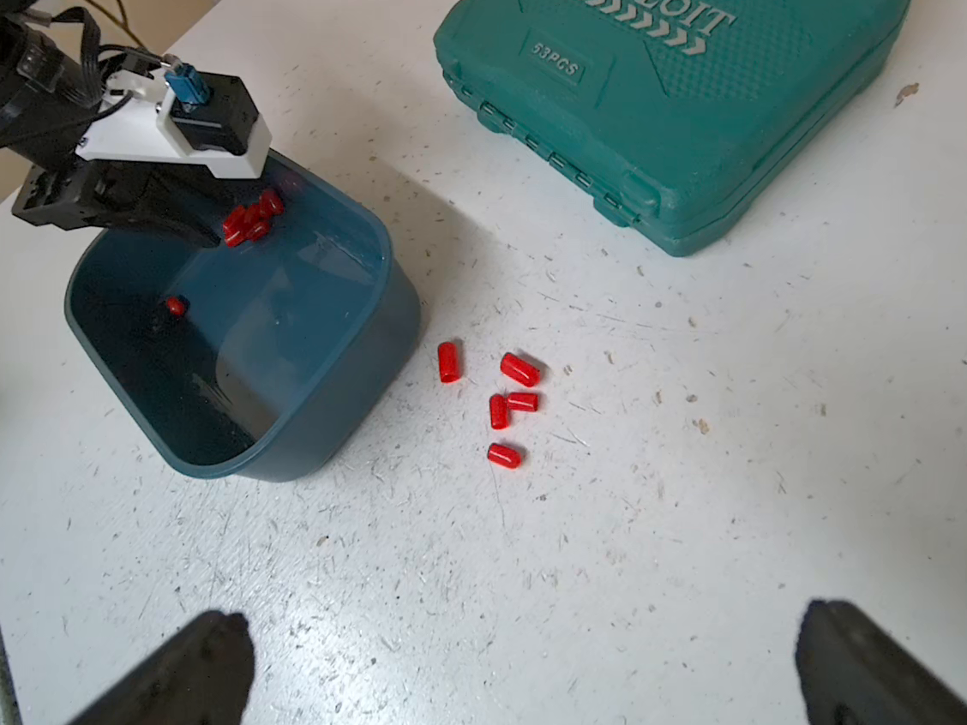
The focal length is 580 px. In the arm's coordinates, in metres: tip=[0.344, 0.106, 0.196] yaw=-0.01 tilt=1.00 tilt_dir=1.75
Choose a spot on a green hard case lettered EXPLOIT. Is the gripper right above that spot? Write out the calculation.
Green hard case lettered EXPLOIT: at (675, 54)
Spot straight below the gripper: (636, 656)
Gap right in the image ~ 0.055 m
Gap up in the image ~ 0.279 m
Image right, in the arm's axes = (cos(yaw), sin(yaw)) = (cos(-0.01), sin(-0.01)) = (1.000, -0.010)
Image up, in the arm's axes = (-sin(yaw), cos(yaw)) = (0.010, 1.000)
Move = gap right * image right + gap up * image up = 0.055 * (1.000, -0.010) + 0.279 * (0.010, 1.000) = (0.058, 0.278) m
New position = tip + move = (0.344, 0.106) + (0.058, 0.278) = (0.402, 0.384) m
Length of the move = sqrt(0.058**2 + 0.278**2) = 0.284 m
Lined up (within 0.02 m)? 0.284 >= 0.02, so no
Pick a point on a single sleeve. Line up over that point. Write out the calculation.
Single sleeve: at (176, 305)
Spot straight below the gripper: (636, 656)
Gap right in the image ~ -0.321 m
Gap up in the image ~ 0.216 m
Image right, in the arm's axes = (cos(yaw), sin(yaw)) = (cos(-0.01), sin(-0.01)) = (1.000, -0.010)
Image up, in the arm's axes = (-sin(yaw), cos(yaw)) = (0.010, 1.000)
Move = gap right * image right + gap up * image up = -0.321 * (1.000, -0.010) + 0.216 * (0.010, 1.000) = (-0.319, 0.219) m
New position = tip + move = (0.344, 0.106) + (-0.319, 0.219) = (0.025, 0.325) m
Length of the move = sqrt((-0.319)**2 + 0.219**2) = 0.387 m
Lined up before the move (within 0.02 m)? 0.387 >= 0.02, so no
